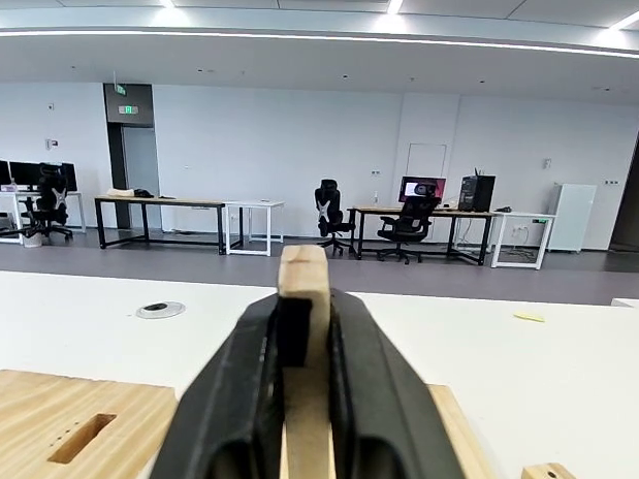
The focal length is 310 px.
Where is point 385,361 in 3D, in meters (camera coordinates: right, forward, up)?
(0.014, 0.063, -0.025)

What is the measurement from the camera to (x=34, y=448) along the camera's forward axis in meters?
0.150

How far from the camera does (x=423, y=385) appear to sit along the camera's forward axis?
60mm

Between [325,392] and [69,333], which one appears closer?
[325,392]

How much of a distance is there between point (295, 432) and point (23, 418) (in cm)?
20.1

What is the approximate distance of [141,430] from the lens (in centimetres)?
16.9

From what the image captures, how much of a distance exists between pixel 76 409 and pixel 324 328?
203 mm

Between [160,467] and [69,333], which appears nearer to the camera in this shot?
[160,467]

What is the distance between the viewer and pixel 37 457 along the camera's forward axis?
0.474 feet

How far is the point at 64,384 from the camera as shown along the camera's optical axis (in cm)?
20.5

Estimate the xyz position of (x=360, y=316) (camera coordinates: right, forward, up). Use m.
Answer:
(0.010, 0.074, -0.019)

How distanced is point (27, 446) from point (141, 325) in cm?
24.0

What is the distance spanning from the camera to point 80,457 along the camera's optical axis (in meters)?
0.149

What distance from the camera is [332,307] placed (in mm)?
77

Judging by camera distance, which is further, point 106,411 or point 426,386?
point 106,411

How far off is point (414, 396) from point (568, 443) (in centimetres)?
25.6

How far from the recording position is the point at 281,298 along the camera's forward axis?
70 millimetres

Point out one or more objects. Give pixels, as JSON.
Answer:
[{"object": "wooden bar", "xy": [305, 272]}]
